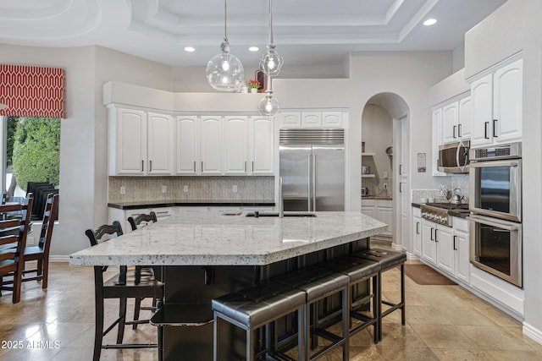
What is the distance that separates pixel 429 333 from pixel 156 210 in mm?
3912

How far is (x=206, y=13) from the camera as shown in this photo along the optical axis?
179 inches

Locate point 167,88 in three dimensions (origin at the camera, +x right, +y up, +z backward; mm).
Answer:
(-1866, 1661, -5875)

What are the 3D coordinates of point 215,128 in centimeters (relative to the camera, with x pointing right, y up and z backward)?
(-93, 88, -548)

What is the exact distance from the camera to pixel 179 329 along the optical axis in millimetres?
1961

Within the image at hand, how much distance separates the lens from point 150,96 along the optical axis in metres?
5.17

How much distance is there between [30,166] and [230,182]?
3125 millimetres

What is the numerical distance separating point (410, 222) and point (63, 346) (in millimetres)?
4679

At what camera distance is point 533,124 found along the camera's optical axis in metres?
2.60

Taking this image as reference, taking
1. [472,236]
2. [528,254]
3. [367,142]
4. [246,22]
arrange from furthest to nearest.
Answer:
1. [367,142]
2. [246,22]
3. [472,236]
4. [528,254]

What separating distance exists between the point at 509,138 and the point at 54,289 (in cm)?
496

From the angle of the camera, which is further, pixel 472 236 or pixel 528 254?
pixel 472 236

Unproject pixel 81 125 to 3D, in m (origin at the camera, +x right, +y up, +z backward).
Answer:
(-2.85, 0.83, -4.93)

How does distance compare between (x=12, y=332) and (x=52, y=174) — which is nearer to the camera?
(x=12, y=332)

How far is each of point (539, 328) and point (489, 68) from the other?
234cm

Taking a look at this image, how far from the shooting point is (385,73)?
520 cm

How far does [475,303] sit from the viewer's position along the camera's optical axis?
338 cm

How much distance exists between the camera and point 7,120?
16.5ft

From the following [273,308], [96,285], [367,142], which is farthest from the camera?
[367,142]

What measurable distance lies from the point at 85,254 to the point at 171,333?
27.9 inches

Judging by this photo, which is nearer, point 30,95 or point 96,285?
point 96,285

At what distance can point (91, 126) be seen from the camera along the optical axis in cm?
491

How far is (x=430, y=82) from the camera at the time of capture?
5.13 m
